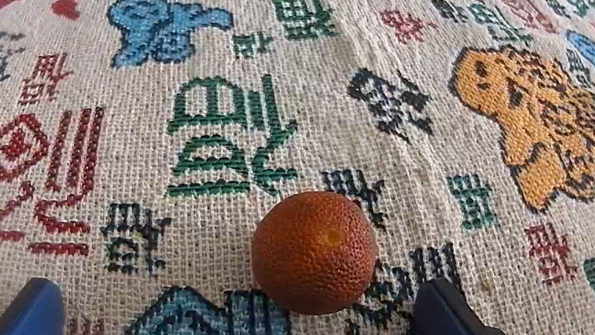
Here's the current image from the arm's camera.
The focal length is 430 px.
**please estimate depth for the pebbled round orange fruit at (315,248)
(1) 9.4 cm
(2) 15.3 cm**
1

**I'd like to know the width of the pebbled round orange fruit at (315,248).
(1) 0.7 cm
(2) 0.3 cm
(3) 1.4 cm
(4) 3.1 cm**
4

